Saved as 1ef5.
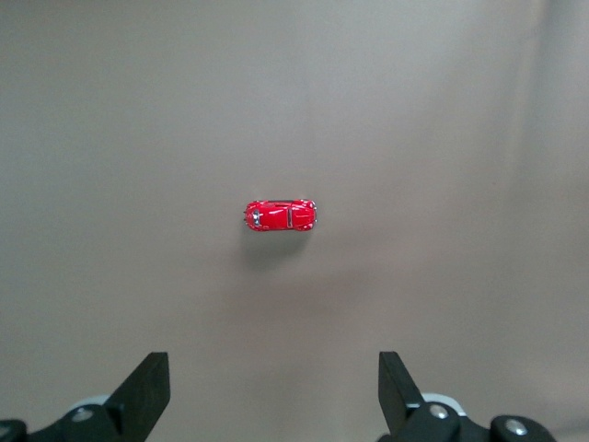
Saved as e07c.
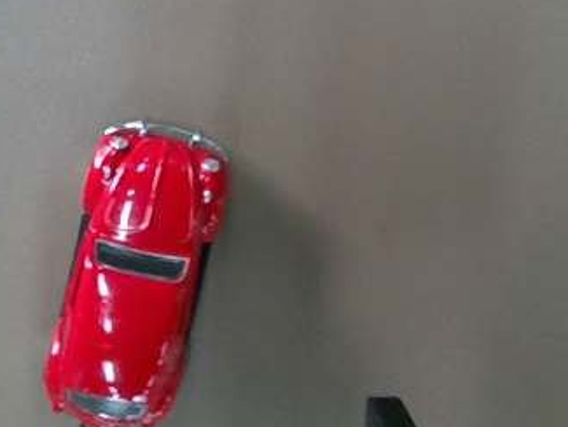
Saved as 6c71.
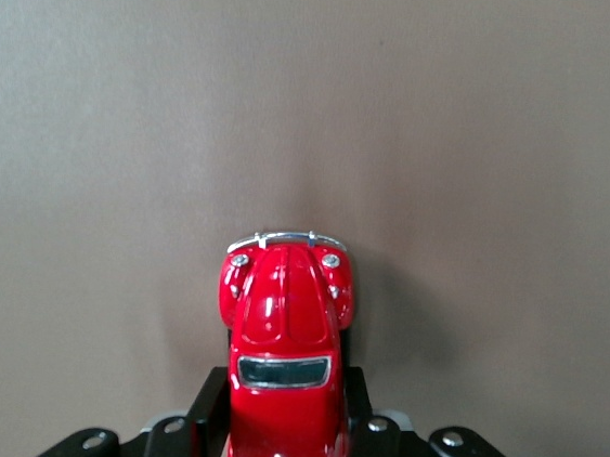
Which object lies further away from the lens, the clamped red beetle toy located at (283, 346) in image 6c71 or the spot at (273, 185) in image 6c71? the spot at (273, 185) in image 6c71
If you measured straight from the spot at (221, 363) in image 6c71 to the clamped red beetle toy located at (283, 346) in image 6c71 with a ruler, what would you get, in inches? 1.7 in
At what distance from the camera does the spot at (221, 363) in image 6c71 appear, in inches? 6.3 in
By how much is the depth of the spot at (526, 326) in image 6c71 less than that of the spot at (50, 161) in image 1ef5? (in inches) 15.2 in
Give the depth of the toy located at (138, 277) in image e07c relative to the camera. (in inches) 8.5 in
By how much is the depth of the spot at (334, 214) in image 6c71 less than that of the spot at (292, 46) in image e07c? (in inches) 3.5 in
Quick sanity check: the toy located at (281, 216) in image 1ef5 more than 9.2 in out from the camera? yes
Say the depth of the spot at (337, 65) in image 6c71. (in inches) 5.7 in
